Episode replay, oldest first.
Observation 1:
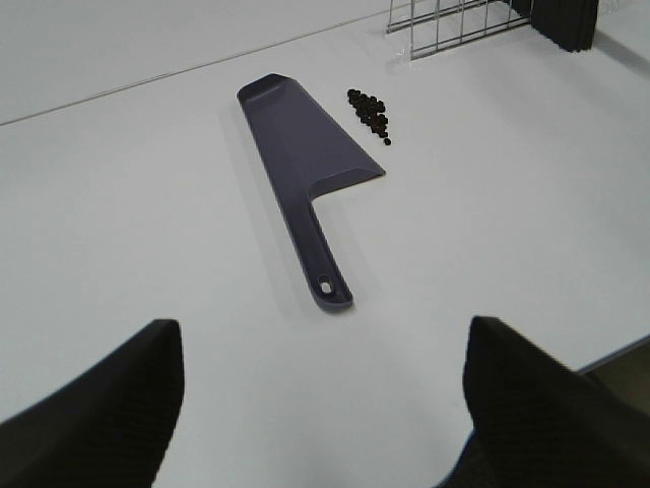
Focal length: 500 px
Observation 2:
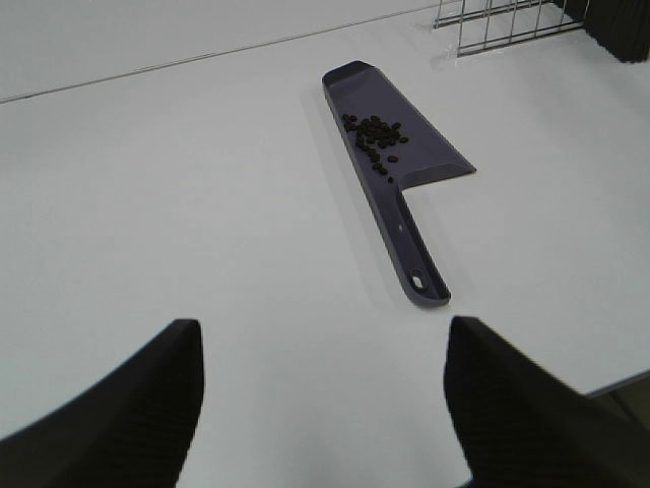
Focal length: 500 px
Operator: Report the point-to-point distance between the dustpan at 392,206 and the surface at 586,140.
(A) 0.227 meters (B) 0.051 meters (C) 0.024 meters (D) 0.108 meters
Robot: (A)
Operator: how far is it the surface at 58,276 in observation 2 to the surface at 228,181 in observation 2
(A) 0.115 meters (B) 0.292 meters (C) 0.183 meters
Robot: (C)
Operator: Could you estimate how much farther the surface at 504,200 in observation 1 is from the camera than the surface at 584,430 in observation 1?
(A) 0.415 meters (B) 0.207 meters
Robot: (A)
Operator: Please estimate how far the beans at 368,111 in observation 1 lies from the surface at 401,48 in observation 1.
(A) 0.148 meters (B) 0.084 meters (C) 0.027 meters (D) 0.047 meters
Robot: (A)
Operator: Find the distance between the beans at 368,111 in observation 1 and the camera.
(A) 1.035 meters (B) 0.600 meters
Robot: (B)
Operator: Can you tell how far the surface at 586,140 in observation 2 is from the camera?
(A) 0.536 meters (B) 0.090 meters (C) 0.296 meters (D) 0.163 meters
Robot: (A)
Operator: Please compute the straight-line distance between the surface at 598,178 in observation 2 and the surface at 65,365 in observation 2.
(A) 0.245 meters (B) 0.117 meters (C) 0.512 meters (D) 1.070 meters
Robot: (C)
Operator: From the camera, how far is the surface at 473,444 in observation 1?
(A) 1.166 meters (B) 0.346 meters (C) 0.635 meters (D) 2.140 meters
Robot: (B)
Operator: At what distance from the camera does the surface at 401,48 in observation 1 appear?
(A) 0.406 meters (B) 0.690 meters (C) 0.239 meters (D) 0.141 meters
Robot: (B)
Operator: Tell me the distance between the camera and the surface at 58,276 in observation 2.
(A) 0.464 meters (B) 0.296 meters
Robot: (A)
